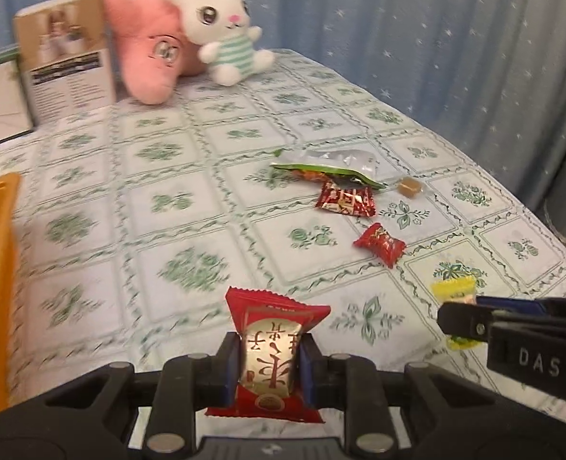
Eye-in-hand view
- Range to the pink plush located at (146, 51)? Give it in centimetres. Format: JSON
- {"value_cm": 46.0}
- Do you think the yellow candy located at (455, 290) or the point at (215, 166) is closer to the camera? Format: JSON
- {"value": "yellow candy located at (455, 290)"}
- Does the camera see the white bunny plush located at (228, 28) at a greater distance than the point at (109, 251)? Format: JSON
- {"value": true}
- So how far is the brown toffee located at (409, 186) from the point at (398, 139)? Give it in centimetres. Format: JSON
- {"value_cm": 11.8}
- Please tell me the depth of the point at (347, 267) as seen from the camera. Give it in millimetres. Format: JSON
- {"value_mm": 276}
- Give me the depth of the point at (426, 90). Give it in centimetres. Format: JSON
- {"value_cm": 89.7}
